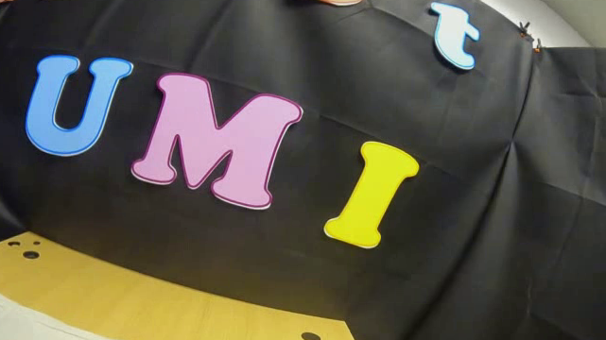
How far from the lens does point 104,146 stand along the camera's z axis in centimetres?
69.5

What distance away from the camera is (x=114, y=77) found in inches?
26.71

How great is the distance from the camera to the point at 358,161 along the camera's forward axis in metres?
0.795

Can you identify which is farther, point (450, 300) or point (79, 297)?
point (450, 300)

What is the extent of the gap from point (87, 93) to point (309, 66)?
61.3 centimetres

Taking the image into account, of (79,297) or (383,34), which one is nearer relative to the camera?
(79,297)

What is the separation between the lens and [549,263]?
63.0 centimetres

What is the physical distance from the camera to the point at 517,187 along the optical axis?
2.619ft

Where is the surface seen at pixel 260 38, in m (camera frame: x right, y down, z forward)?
(-0.108, -0.396, 0.715)

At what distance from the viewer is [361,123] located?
2.552 ft

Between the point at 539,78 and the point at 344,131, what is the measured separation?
2.604 feet

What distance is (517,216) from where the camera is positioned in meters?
0.776

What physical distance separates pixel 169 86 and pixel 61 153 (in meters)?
0.387

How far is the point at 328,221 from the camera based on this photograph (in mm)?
797

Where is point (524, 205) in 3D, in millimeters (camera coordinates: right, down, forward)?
(698, 87, 765)

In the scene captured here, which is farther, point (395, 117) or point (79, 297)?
point (395, 117)

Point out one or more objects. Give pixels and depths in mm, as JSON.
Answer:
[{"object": "table", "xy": [230, 324], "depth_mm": 665}]

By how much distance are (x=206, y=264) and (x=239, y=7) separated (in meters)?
0.818
